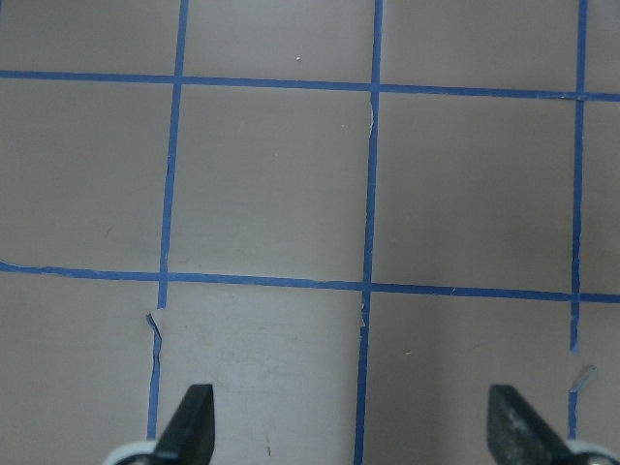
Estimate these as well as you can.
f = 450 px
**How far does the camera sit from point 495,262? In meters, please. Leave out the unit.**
0.524

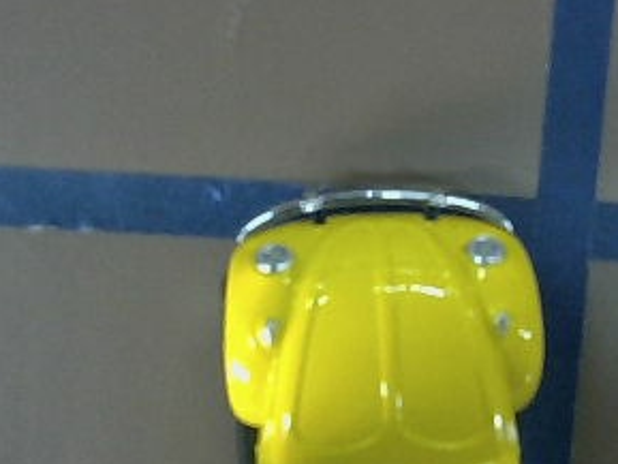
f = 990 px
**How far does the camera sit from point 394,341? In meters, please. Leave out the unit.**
0.136

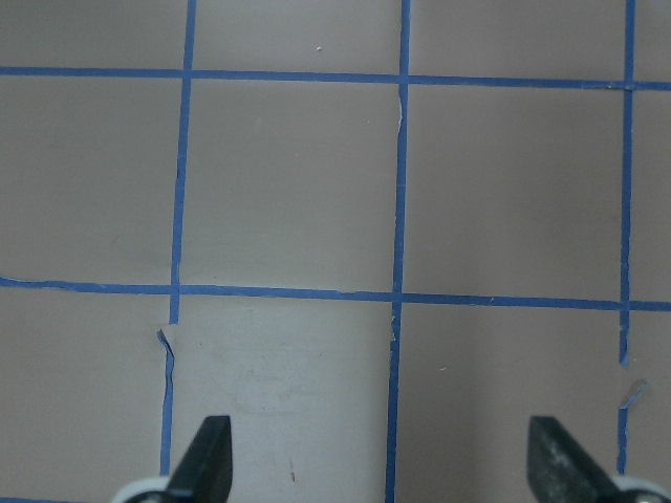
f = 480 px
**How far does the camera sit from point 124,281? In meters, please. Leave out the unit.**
0.529

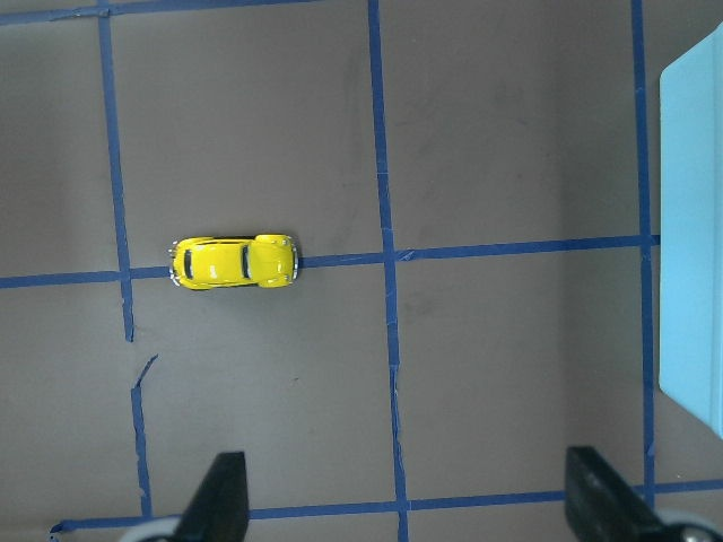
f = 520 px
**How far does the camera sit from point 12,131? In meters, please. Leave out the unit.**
0.477

